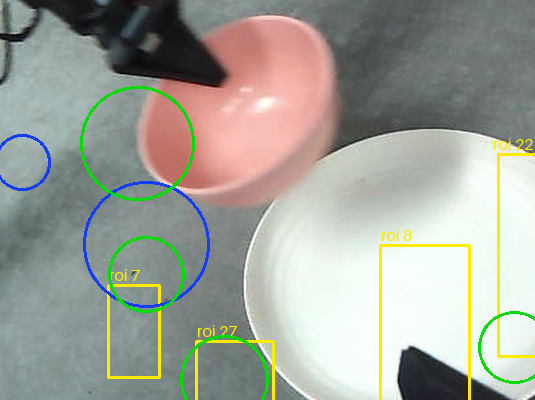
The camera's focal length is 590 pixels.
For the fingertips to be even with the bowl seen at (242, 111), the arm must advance 30.5 cm.
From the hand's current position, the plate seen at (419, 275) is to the right.
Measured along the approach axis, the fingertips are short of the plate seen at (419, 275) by 22.5 cm.
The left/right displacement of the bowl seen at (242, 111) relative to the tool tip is 4.1 cm to the right.
